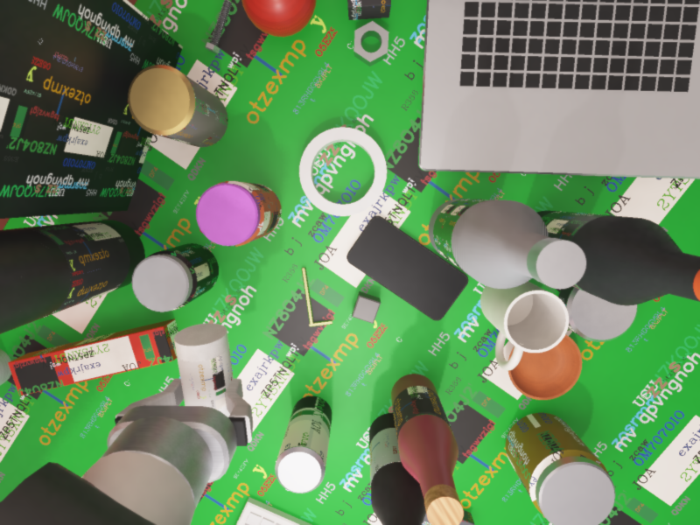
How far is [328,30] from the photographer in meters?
0.554

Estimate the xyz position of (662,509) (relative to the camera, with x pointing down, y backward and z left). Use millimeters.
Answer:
(332, -630, -420)

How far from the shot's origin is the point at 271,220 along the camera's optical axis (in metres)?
0.522

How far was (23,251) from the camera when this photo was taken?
1.296 feet

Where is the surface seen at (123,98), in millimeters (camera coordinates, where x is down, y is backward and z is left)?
(-169, -483, 233)

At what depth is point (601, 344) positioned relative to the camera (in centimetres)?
60.0

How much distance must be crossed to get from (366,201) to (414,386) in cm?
23.1

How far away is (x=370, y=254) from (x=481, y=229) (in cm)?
22.1

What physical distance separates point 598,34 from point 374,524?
677 millimetres

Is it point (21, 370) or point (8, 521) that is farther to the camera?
point (21, 370)

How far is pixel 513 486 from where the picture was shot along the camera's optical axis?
0.631 meters

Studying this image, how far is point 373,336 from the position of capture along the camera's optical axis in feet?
1.986

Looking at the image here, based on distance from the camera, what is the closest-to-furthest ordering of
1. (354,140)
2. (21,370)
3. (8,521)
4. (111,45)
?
(8,521) → (111,45) → (354,140) → (21,370)

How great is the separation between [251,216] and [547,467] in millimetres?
417

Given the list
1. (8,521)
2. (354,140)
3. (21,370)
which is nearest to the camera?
(8,521)

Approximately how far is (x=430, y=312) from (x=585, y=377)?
222 millimetres

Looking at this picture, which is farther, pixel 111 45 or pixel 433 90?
pixel 433 90

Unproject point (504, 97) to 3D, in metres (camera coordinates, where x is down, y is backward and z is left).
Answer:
(-0.193, -0.549, -0.181)

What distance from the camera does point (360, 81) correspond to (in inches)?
22.10

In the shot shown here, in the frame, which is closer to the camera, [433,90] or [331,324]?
[433,90]

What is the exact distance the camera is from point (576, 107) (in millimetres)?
548

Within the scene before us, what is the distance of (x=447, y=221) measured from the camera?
1.552 ft

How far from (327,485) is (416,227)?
0.367m
